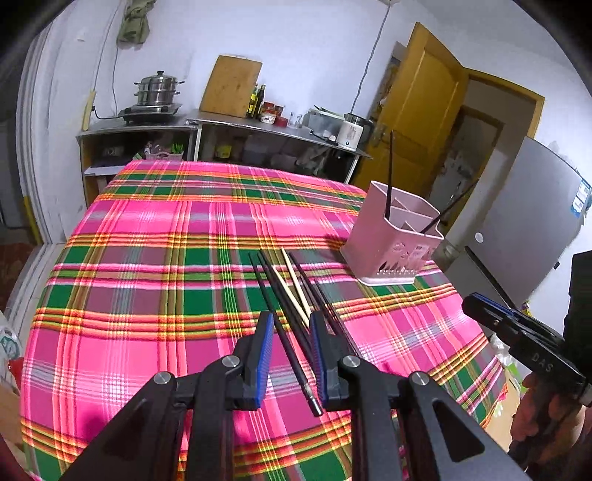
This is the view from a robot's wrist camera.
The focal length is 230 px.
Input: How much farther off is the surface at (444, 243) than the surface at (283, 228)?
Output: 223.9 centimetres.
Input: How much further away from here is the yellow door at pixel (422, 111) than the steel counter at pixel (223, 121)?
Output: 24.3 centimetres.
Input: What distance is the cutting board at pixel (231, 85) from the camera at?
Output: 115.4 centimetres.
Input: Distance, the yellow door at pixel (422, 111) to the cutting board at pixel (231, 85)?
Output: 143.5 centimetres.
Input: I need to know if the pink divided utensil holder at pixel (394, 237) is closer than 60 centimetres to the camera.
Output: Yes.
